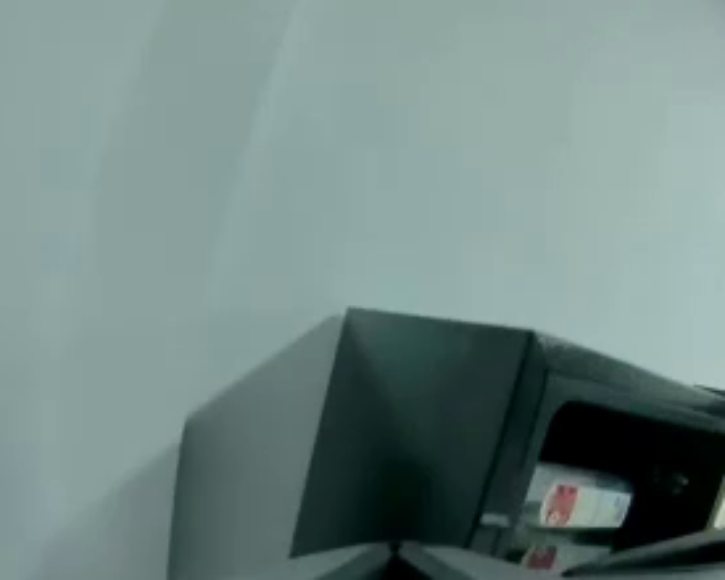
Operator: distance camera the spot at <40, 141>
A: 28 centimetres
B: 18 centimetres
C: 45 centimetres
Robot: A
Operator: distance camera the spot at <518, 59>
A: 36 centimetres
B: 104 centimetres
C: 62 centimetres
D: 176 centimetres
Robot: C
Operator: distance camera the spot at <112, 568>
A: 18 centimetres
B: 37 centimetres
C: 77 centimetres
D: 8 centimetres
Robot: B
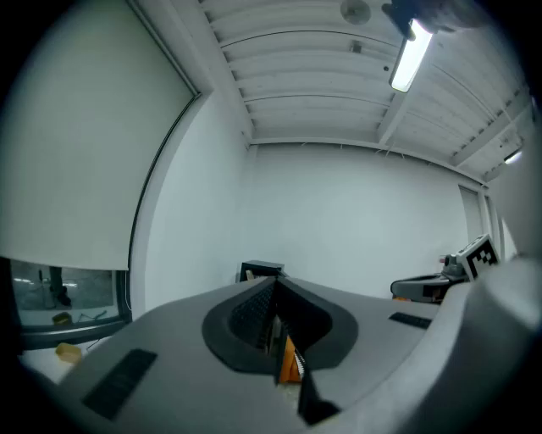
Operator: distance camera the spot at <183, 122>
A: 672 centimetres
B: 82 centimetres
C: 165 centimetres
D: 333 centimetres
Robot: B
Operator: distance camera the spot at <218, 275>
A: 133 centimetres
B: 228 centimetres
Robot: A
Operator: distance camera the spot at <201, 228>
A: 108 centimetres
B: 66 centimetres
Robot: A
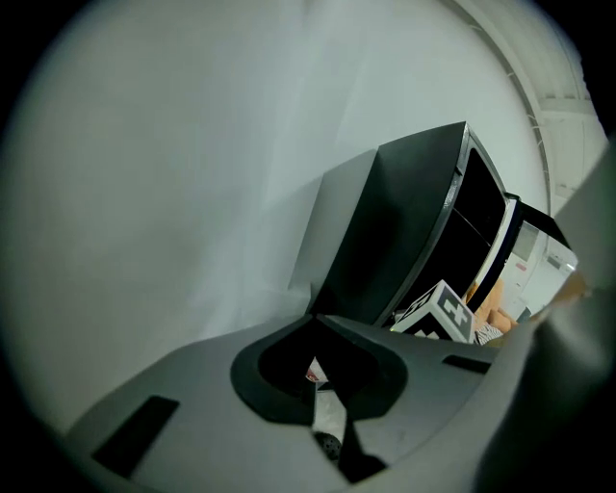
Operator: distance camera the spot at <405, 122>
A: 69 centimetres
B: 41 centimetres
C: 115 centimetres
D: 24 centimetres
Robot: B
Operator: distance camera the spot at <274, 228>
A: 47 centimetres
B: 85 centimetres
Robot: A
Operator: distance camera the spot at <381, 128>
A: 9 centimetres
B: 42 centimetres
C: 19 centimetres
Robot: B
